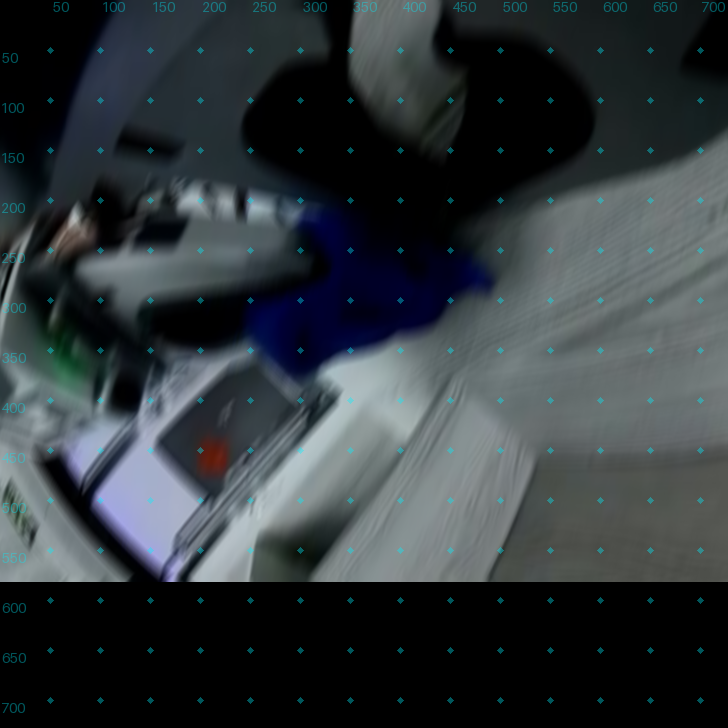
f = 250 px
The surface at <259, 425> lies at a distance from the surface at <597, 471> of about 309 cm.
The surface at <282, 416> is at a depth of 264 cm.
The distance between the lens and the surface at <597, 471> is 10 cm.
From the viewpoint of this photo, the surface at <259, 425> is 251 cm away.
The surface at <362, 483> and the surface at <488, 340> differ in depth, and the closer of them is the surface at <488, 340>.
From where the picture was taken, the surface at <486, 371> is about 15 cm away.
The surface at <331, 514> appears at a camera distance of 29 cm.
